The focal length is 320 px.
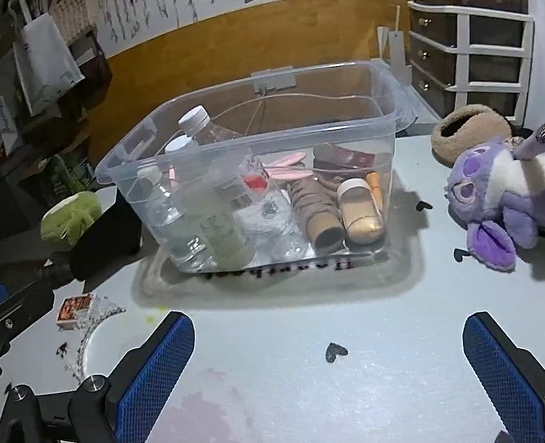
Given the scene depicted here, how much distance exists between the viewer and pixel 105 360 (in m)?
0.384

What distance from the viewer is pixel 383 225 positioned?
14.74 inches

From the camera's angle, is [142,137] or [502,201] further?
[142,137]

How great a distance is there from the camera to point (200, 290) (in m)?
0.446

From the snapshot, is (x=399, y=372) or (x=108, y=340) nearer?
(x=399, y=372)

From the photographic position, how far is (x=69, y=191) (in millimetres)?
1337

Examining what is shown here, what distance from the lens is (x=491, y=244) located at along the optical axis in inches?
13.56

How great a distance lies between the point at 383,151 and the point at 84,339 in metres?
0.500

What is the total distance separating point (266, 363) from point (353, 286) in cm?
14.3

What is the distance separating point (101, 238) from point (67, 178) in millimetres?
1111

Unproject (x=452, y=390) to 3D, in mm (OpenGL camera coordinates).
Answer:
(170, -169, -243)

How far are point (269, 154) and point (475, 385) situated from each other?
0.310m

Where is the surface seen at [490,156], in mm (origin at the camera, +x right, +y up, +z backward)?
(294, 93, -356)

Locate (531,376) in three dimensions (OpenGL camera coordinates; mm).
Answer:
(65, -41, -54)

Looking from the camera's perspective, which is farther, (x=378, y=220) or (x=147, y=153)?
(x=147, y=153)

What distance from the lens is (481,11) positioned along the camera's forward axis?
1.437ft

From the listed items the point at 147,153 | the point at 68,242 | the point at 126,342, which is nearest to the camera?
the point at 126,342

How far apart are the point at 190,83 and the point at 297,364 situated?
1180 millimetres

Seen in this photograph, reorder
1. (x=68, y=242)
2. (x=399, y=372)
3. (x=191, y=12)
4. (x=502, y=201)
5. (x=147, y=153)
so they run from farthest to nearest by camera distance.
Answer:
1. (x=191, y=12)
2. (x=68, y=242)
3. (x=147, y=153)
4. (x=502, y=201)
5. (x=399, y=372)

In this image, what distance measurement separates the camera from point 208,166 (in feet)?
1.060

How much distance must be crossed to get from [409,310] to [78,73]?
1.449 meters

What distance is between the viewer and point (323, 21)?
0.974 meters

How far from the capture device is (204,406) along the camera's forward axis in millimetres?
307
